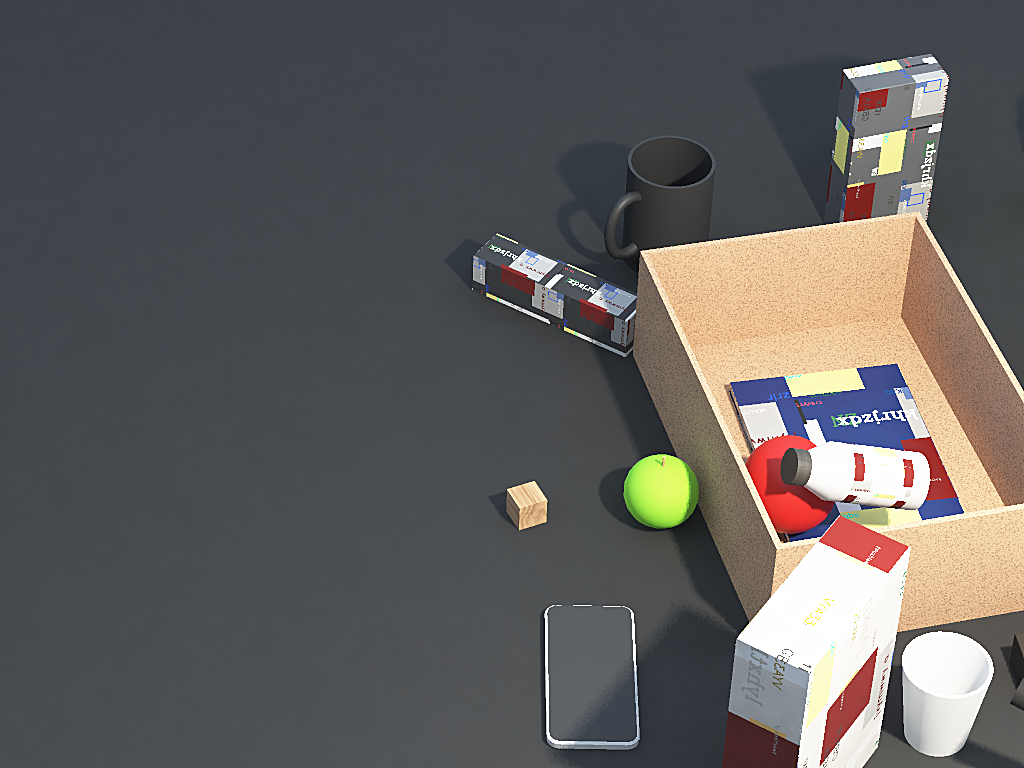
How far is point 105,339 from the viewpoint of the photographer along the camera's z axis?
2.620m

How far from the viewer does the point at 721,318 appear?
2615mm

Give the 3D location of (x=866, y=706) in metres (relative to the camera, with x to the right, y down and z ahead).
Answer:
(0.268, 0.244, 2.201)

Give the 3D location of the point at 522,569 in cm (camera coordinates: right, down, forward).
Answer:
(0.9, 15.4, 241.5)

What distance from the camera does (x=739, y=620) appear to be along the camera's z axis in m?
2.378

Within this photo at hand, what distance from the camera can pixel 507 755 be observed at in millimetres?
2262

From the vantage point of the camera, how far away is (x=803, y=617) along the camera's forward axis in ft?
6.809

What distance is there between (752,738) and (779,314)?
0.613 metres

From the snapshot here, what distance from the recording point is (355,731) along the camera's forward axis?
227.6 cm

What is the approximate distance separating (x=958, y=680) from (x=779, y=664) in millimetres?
287

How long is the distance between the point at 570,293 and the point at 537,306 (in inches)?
1.67

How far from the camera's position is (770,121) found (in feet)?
9.502

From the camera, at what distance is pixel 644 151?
105.97 inches

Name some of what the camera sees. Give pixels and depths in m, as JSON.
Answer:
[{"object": "box", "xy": [886, 139], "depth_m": 2.678}, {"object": "phone", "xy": [591, 677], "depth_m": 2.315}]

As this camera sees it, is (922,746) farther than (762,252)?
No

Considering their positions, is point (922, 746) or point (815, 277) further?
point (815, 277)

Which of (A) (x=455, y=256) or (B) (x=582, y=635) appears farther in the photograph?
(A) (x=455, y=256)

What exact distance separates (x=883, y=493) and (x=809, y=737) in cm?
32.1
